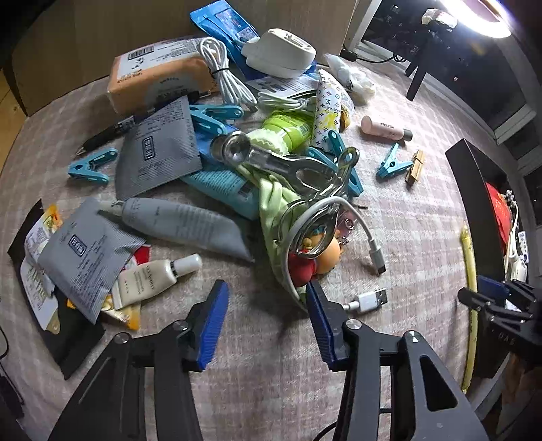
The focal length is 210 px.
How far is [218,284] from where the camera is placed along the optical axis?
4.30 inches

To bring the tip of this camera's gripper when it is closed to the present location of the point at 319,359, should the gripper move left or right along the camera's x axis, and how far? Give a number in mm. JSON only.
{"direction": "right", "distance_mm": 36}

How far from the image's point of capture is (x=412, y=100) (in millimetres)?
238

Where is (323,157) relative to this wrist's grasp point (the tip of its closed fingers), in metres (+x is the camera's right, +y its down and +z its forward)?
(0.040, -0.086, 0.008)

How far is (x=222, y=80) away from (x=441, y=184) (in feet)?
0.88

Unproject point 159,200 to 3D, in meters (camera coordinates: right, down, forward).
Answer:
(-0.070, -0.019, 0.122)

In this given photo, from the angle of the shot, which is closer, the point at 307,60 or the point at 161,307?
the point at 161,307

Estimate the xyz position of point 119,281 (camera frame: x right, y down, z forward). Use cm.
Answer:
(-9.4, 3.3, 10.6)

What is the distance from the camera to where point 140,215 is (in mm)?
115

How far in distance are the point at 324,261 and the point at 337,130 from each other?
104 millimetres

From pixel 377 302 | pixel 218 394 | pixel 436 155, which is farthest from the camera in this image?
pixel 436 155

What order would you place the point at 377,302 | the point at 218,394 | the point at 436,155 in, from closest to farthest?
the point at 218,394 → the point at 377,302 → the point at 436,155

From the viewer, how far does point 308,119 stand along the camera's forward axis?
0.16m

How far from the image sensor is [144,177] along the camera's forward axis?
126 millimetres

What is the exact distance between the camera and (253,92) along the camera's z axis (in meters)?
0.17

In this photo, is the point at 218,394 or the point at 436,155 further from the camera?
the point at 436,155

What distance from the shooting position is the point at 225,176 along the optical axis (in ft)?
0.41

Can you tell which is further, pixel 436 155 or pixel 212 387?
pixel 436 155

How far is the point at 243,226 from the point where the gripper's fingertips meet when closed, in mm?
39

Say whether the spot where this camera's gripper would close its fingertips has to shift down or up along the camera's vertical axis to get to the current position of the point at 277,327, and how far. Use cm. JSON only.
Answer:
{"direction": "down", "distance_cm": 2.8}

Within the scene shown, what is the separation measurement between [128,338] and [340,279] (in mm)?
132

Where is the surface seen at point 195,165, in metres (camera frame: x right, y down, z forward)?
(-0.047, -0.043, 0.128)

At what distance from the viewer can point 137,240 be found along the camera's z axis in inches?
4.65

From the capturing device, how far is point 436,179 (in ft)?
0.62

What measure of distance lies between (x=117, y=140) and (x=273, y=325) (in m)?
0.20

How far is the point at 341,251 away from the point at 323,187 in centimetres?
4.8

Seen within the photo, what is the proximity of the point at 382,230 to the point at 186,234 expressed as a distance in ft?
0.49
